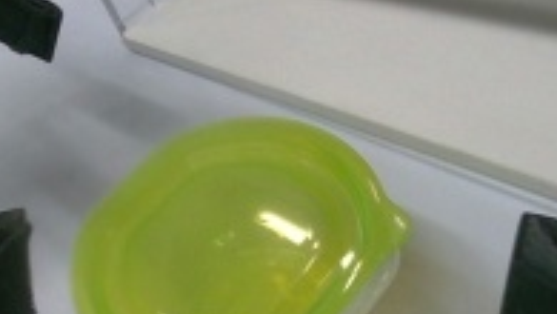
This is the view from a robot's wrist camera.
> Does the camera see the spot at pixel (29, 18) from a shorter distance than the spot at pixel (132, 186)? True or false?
False
